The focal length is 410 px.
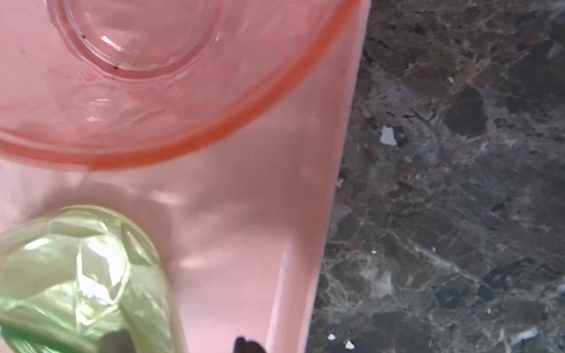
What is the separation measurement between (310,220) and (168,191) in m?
0.052

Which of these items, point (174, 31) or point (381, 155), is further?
point (381, 155)

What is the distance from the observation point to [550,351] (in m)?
0.204

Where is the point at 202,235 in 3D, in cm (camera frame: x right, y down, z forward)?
(-3.1, 2.1, 15.3)

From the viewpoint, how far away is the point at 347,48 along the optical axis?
0.478 ft

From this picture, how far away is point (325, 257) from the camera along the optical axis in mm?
172

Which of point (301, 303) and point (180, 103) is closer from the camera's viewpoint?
point (180, 103)

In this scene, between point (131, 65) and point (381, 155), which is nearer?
point (131, 65)

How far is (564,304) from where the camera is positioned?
0.660 ft

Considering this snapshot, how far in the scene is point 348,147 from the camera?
0.165m

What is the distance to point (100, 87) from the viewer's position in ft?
0.434

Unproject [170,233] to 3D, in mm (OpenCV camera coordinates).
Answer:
(-42, 20, 150)

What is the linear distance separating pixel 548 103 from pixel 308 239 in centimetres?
10.2

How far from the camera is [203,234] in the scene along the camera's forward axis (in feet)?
0.502

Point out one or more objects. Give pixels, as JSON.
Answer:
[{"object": "short green glass", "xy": [80, 290]}]

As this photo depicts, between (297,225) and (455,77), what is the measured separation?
7.7cm

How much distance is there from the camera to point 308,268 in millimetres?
160

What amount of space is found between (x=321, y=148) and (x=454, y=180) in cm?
5.6
